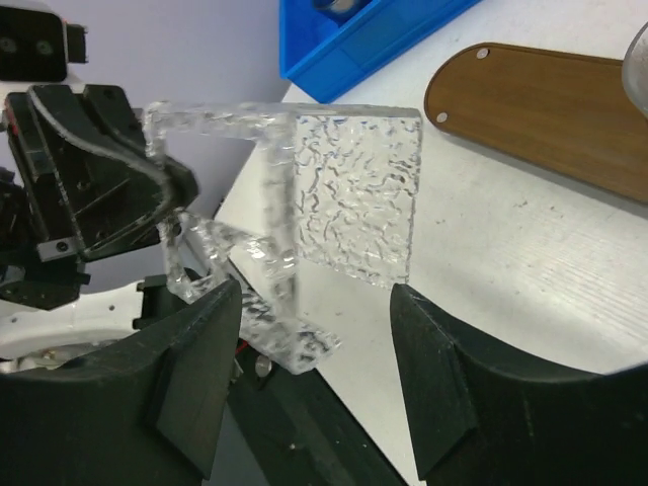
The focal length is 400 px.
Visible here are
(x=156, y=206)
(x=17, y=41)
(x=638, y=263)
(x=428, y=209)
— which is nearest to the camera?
(x=156, y=206)

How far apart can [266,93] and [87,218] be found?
576 millimetres

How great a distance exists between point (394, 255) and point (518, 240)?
0.204 meters

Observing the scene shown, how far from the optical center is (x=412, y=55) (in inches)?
20.35

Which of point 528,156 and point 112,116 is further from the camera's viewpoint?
point 528,156

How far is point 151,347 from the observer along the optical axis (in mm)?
84

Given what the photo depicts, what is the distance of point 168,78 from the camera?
2.090ft

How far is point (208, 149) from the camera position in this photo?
725 mm

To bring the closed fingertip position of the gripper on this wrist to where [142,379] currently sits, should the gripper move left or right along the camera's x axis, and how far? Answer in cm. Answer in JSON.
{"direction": "left", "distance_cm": 2.8}

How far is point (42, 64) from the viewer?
0.243 meters

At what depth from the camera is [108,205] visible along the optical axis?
217mm

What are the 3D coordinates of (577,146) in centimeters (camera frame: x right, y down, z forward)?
(20.6, -7.7, 31.8)

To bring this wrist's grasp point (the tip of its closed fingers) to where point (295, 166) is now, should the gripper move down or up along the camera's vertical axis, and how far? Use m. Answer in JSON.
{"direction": "up", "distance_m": 0.045}

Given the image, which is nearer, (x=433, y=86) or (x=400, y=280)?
(x=400, y=280)

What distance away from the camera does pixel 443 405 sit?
87 mm

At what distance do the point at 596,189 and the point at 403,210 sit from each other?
0.749ft

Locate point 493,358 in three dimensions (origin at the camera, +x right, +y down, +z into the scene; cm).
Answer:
(3.4, 2.3, 7.7)

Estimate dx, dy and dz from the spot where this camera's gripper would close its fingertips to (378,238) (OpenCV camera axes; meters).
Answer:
(0.032, -0.020, 0.058)

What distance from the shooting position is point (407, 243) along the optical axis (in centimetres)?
19.7

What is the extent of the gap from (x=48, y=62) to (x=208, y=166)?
1.636 feet

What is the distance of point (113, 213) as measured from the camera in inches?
8.51

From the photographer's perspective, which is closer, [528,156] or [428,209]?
[528,156]

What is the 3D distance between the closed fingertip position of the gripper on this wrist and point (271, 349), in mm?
34

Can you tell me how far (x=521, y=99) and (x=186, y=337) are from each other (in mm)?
379

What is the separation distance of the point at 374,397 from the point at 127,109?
33.5cm

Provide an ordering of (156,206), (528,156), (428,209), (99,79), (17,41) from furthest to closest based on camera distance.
(99,79) → (428,209) → (528,156) → (17,41) → (156,206)

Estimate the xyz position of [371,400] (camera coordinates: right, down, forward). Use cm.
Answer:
(5.0, 16.1, 40.4)
